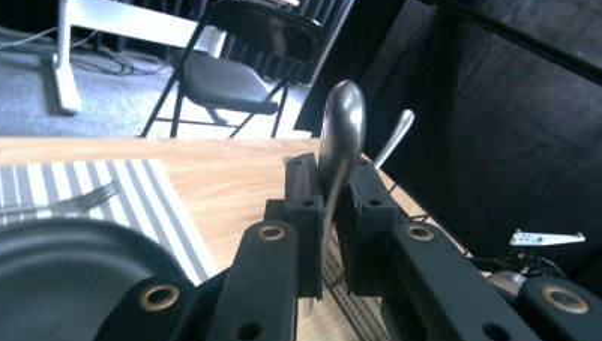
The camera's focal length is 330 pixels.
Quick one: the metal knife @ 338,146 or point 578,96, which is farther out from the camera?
Point 578,96
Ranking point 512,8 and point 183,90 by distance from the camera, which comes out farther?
Point 512,8
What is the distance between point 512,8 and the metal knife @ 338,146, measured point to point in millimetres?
1570 millimeters
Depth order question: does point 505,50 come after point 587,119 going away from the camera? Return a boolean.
True
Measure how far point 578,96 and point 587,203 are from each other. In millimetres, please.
373 millimeters
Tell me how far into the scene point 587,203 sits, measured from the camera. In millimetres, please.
1095 millimeters
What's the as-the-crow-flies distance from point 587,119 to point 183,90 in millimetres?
1385 millimeters
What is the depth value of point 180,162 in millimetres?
490 millimeters
